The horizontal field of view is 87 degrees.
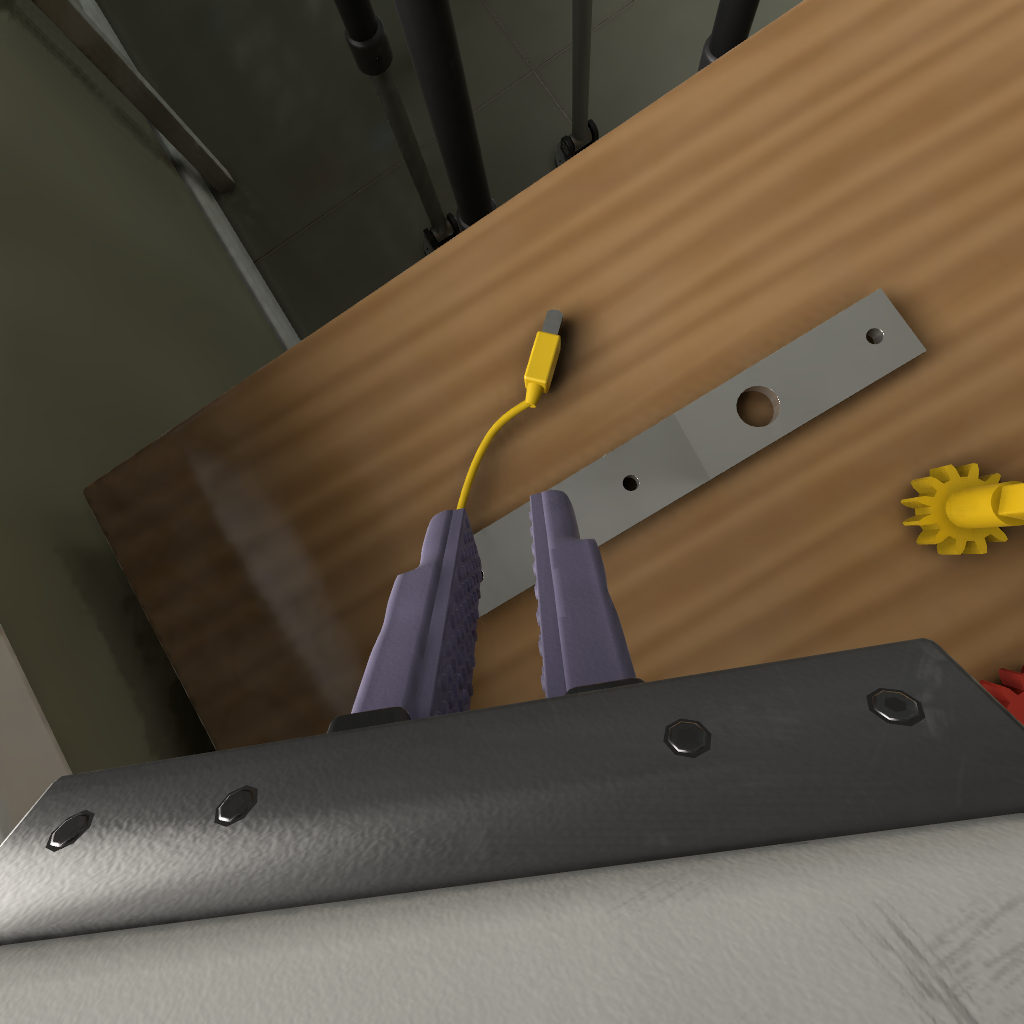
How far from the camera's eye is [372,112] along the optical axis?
3.723 ft

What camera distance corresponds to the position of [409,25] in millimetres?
376

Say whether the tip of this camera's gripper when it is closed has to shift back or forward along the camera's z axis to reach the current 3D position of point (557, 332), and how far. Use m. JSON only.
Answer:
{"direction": "forward", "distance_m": 0.110}

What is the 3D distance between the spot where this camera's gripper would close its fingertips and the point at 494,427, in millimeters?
121

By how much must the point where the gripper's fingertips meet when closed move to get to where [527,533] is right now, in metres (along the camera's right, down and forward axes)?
(0.010, 0.005, 0.108)

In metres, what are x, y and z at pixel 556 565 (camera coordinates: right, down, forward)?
(0.009, 0.011, 0.111)

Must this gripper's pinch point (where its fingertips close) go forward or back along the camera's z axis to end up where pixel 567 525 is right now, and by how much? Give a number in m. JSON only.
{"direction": "back", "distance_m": 0.025}

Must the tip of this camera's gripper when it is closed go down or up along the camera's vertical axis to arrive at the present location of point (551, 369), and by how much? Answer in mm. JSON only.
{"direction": "up", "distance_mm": 74}

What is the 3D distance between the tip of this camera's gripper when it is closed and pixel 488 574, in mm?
112

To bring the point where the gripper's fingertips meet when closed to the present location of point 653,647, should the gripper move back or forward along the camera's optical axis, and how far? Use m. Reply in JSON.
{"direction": "forward", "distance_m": 0.106}

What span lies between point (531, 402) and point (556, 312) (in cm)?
4.7

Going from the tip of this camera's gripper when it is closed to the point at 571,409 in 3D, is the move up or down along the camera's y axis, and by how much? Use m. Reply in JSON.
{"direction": "up", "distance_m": 0.057}

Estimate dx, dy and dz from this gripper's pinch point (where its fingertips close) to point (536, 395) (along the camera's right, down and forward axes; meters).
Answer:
(0.014, -0.062, 0.108)

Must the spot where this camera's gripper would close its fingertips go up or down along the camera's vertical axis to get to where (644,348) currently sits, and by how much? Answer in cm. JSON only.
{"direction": "up", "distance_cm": 8.8}

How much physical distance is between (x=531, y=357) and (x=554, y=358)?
11 millimetres

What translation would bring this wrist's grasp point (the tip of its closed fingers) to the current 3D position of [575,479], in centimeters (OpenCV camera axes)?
(3.3, -2.1, 10.8)

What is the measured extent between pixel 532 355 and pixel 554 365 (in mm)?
13

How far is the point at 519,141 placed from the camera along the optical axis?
1094mm

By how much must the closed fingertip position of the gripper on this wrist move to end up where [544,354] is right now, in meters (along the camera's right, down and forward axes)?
(0.018, -0.082, 0.107)

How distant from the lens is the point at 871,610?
24.9 cm
